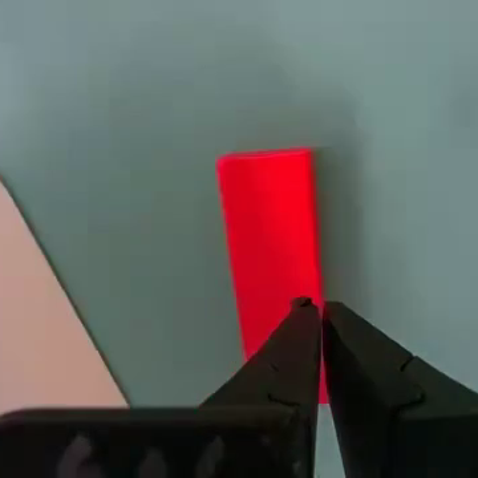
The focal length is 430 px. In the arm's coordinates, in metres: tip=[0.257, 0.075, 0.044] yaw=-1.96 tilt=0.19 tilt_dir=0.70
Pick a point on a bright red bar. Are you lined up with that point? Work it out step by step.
Bright red bar: pixel (268, 267)
Going straight down, the gripper lands at: (329, 278)
Error right in the picture ≈ -0.017 m
Error up in the picture ≈ 0.007 m
Picture right, in the arm's axes = (cos(yaw), sin(yaw)) = (cos(-1.96), sin(-1.96)) = (-0.379, -0.925)
Picture up, in the arm's axes = (-sin(yaw), cos(yaw)) = (0.925, -0.379)
Move = error right · picture right + error up · picture up = -0.017 · (-0.379, -0.925) + 0.007 · (0.925, -0.379) = (0.013, 0.013) m
New position = tip + move = (0.257, 0.075) + (0.013, 0.013) = (0.270, 0.088) m
Length of the move = √(0.013² + 0.013²) = 0.018 m
Lined up (within 0.02 m)? 0.018 < 0.02, so yes
